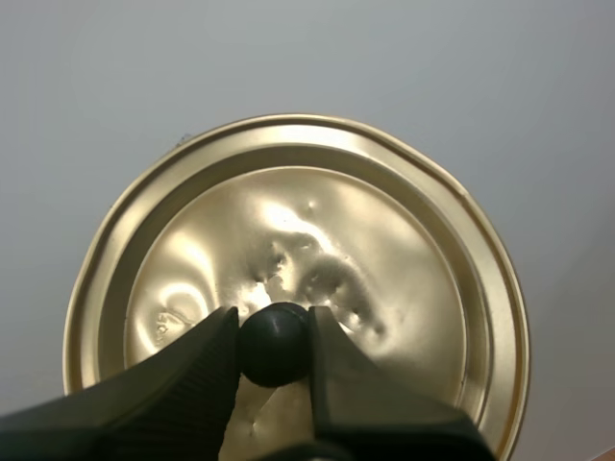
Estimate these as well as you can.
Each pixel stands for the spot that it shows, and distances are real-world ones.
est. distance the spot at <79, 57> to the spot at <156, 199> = 31.2 centimetres
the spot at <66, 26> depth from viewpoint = 35.9 centimetres
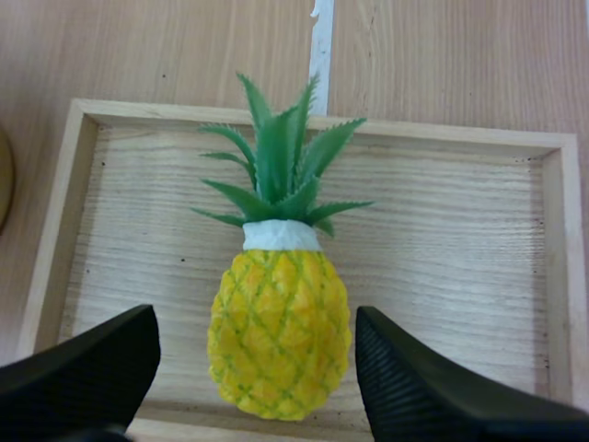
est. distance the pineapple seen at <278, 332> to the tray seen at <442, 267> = 10.1 centimetres
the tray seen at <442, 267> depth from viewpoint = 18.2 centimetres
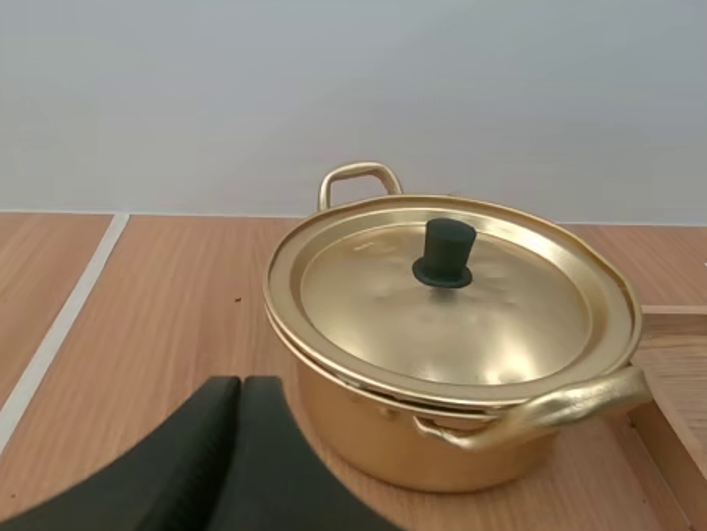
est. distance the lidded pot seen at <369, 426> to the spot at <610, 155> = 33.5 centimetres
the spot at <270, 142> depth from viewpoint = 46.2 centimetres
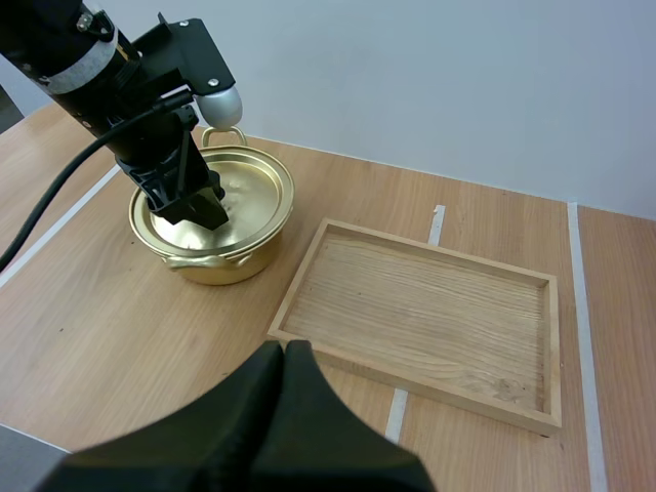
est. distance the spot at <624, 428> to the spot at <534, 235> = 22.4 centimetres
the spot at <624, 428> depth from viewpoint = 34.2 centimetres
